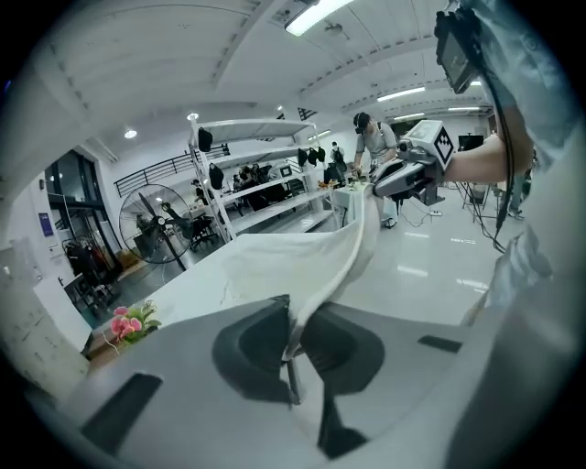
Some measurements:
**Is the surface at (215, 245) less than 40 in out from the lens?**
Nope

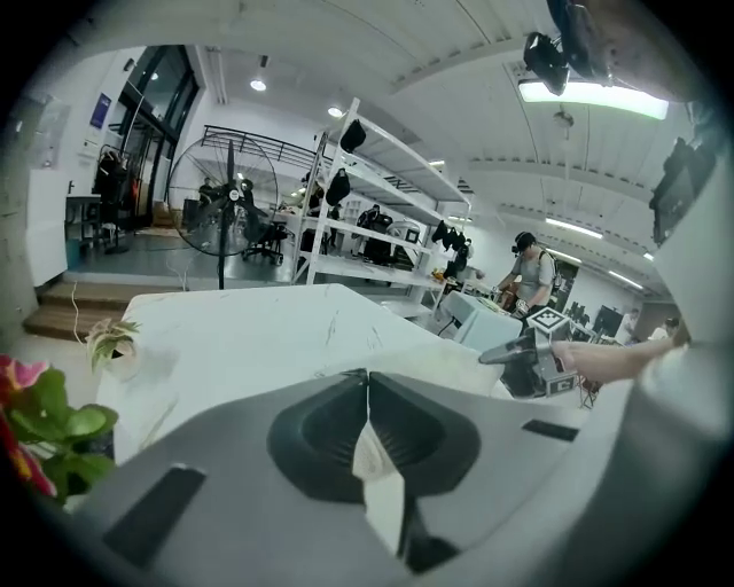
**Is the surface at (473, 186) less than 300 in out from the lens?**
Yep

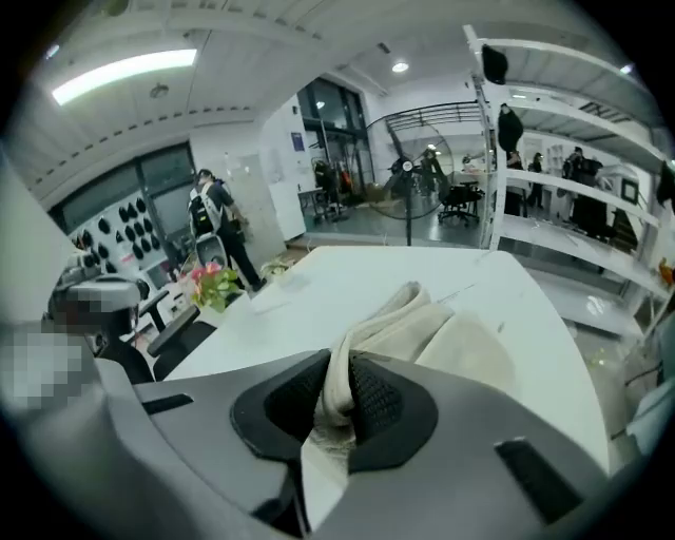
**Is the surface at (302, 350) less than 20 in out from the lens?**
Yep

